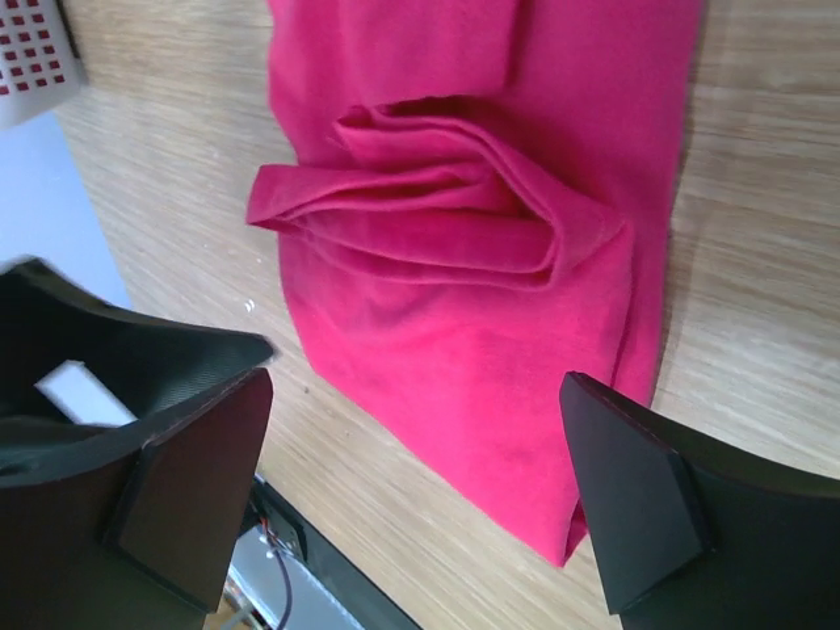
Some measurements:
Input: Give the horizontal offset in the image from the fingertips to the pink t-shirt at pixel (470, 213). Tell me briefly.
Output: Roughly 0.7 inches to the right for the pink t-shirt.
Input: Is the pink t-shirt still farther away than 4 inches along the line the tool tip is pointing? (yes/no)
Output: No.
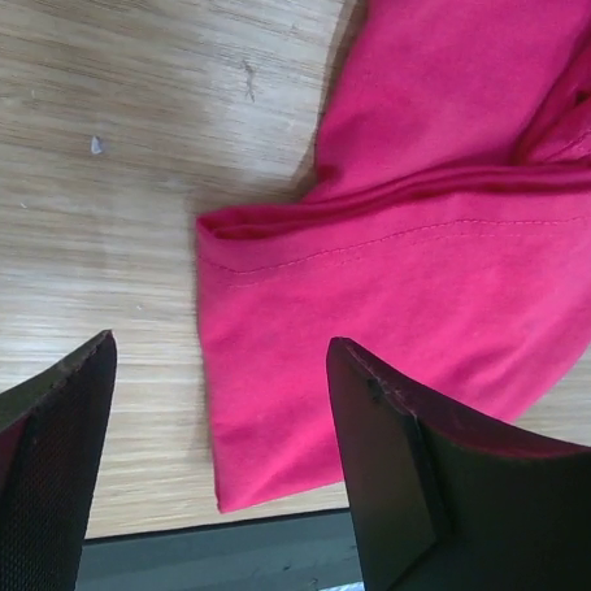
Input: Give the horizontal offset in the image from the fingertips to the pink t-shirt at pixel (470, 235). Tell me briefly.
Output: Roughly 3.4 inches to the right for the pink t-shirt.
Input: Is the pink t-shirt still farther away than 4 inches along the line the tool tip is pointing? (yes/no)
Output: No.
